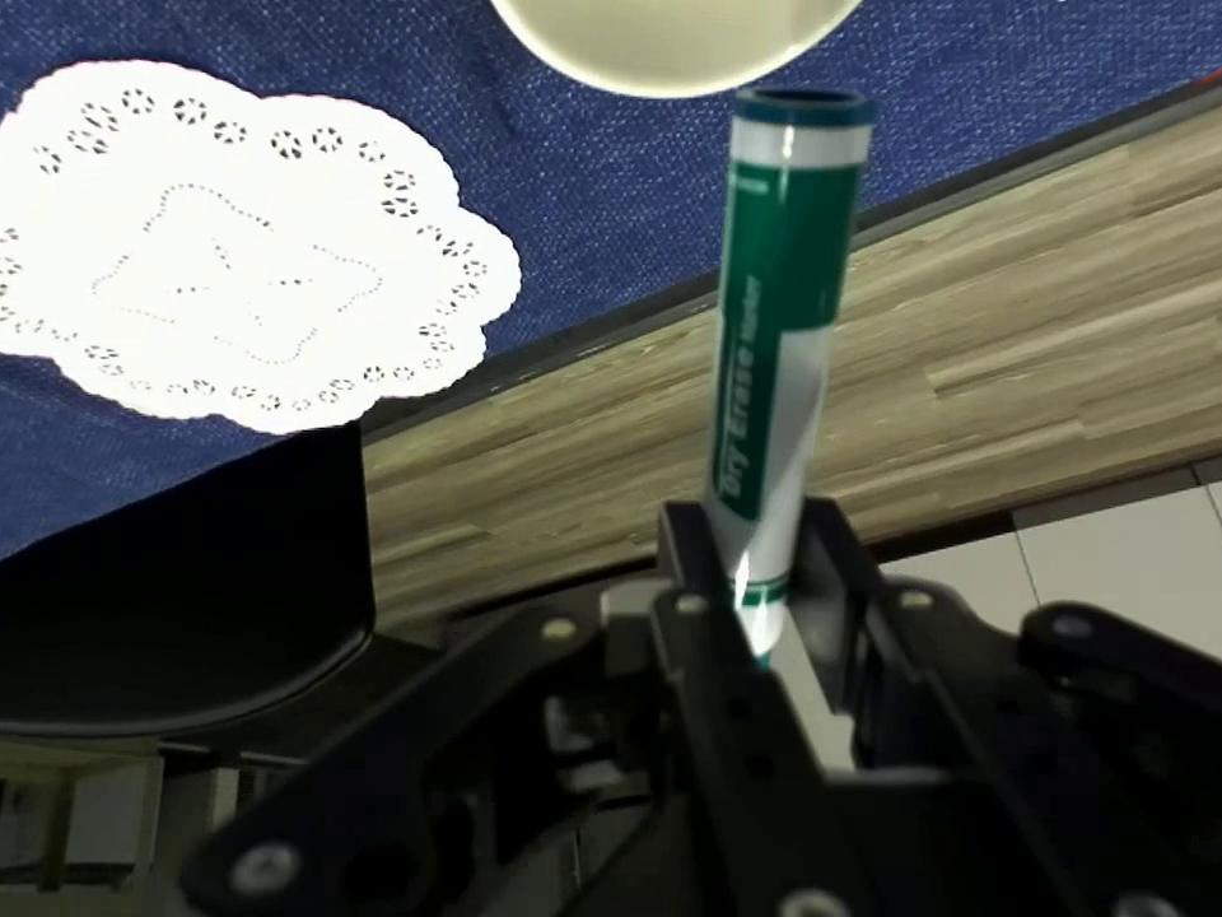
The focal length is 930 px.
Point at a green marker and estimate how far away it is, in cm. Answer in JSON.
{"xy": [777, 355], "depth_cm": 13.5}
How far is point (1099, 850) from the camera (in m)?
0.076
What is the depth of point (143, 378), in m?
0.490
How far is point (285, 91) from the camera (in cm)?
34.0
